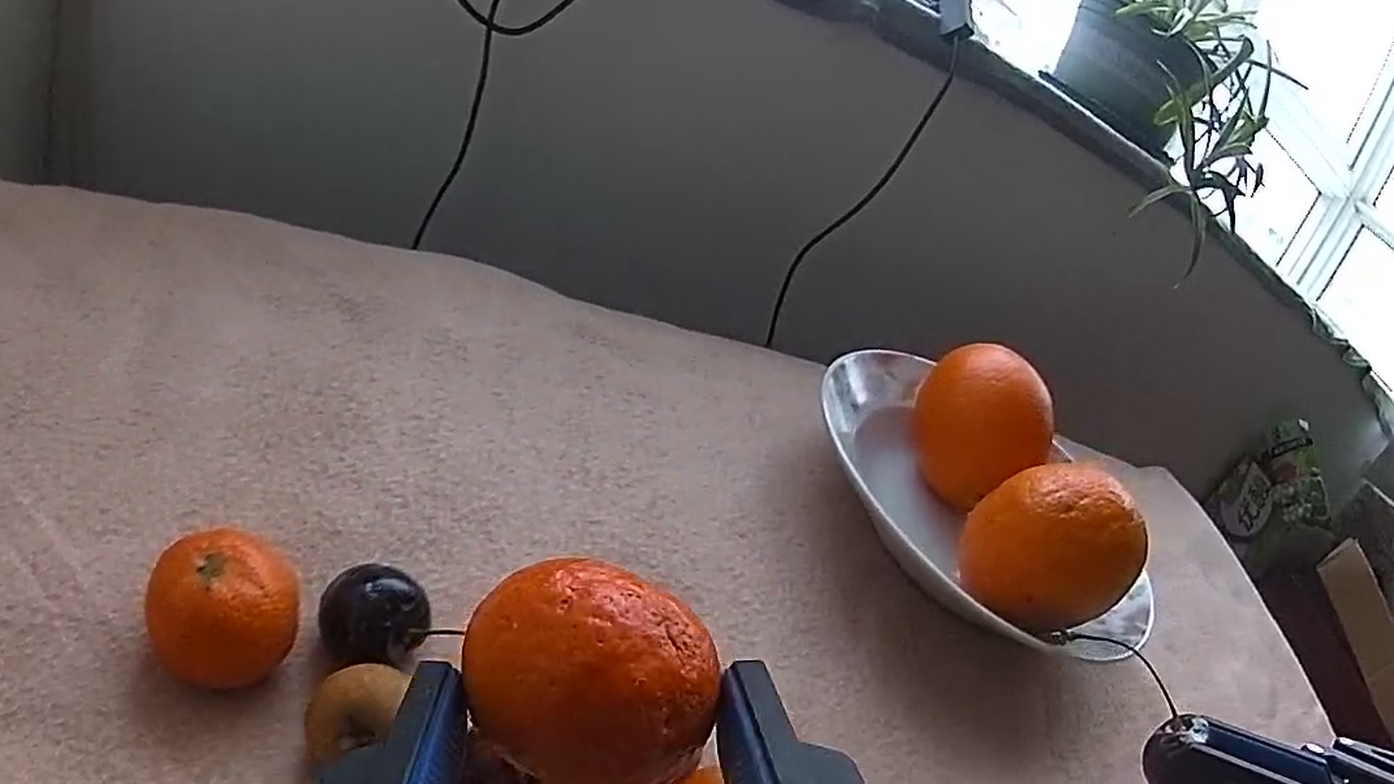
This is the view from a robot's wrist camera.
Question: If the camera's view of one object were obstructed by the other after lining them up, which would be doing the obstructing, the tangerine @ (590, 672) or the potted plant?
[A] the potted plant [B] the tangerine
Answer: [B]

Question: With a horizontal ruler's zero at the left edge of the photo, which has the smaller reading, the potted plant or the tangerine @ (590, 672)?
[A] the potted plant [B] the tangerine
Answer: [B]

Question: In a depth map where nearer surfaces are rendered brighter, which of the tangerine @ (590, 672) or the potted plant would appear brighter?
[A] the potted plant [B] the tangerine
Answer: [B]

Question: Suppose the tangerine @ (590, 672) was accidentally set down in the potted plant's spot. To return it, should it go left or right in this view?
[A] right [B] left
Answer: [B]

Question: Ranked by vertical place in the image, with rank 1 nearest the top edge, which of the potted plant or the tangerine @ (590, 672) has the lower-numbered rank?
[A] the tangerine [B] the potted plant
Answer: [B]

